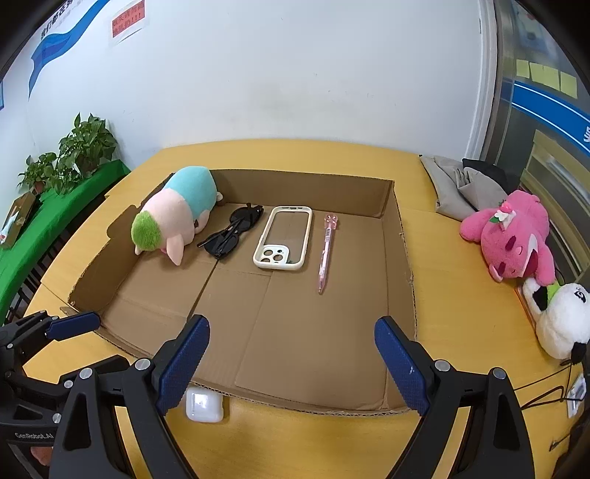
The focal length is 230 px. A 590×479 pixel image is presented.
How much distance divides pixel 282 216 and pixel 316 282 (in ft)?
0.52

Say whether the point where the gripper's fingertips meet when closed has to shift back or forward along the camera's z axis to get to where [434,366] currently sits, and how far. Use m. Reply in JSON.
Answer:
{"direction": "back", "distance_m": 0.062}

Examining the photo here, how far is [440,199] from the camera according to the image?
0.43 m

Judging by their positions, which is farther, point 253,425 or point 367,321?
point 367,321

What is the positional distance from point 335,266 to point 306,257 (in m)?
0.05

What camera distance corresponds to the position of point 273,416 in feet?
0.66

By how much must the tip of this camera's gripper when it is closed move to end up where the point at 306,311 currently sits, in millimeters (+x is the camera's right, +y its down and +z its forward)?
(18, 37, 156)

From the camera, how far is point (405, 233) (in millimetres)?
392

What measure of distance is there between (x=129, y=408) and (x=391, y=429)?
0.836 feet

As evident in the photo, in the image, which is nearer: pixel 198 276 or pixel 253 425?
pixel 253 425

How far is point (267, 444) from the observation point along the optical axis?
0.580ft

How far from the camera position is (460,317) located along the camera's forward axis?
0.26 m

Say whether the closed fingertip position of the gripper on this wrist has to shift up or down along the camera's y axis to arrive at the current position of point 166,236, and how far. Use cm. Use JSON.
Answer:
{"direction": "up", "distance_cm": 6.2}

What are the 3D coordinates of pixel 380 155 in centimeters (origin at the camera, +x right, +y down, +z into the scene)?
(28.9, -32.3, 65.4)

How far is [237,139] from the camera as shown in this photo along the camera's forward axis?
31.50 inches

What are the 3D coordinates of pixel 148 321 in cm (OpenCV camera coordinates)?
(-20.9, 9.9, 27.1)

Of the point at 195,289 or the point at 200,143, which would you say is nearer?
the point at 195,289

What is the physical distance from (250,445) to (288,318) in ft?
0.55

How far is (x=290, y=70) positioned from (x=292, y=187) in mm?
519

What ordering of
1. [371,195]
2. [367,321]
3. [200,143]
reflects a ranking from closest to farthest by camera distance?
[367,321], [371,195], [200,143]

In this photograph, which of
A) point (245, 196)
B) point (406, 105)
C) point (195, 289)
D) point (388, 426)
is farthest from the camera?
point (406, 105)

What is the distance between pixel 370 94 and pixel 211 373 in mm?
844

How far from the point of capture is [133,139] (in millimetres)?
828

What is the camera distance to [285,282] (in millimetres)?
317

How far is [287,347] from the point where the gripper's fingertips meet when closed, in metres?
0.14

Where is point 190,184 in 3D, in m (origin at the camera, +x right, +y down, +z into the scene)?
(-0.170, -0.115, 0.340)

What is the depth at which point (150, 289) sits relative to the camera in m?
0.31
